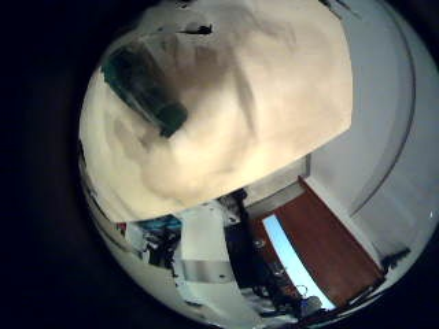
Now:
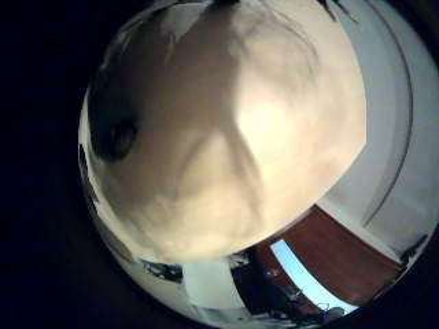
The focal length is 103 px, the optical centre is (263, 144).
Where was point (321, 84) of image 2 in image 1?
[300, 73]
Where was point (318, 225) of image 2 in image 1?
[308, 205]
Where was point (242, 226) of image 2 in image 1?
[238, 162]
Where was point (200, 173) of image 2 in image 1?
[220, 119]
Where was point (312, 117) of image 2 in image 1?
[289, 94]
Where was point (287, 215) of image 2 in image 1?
[270, 163]
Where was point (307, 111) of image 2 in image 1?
[286, 91]
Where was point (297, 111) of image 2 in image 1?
[278, 90]
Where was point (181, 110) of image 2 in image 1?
[214, 85]
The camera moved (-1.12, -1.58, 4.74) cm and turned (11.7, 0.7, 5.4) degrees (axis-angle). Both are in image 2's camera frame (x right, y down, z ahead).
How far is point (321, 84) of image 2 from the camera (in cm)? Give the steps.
Match in image 1: (300, 73)
Lens distortion: too large to triangulate
Depth by eye ≈ 6.5 cm
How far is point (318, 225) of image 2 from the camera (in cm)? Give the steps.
Match in image 1: (308, 205)
Lens distortion: too large to triangulate
Depth by eye ≈ 89.9 cm
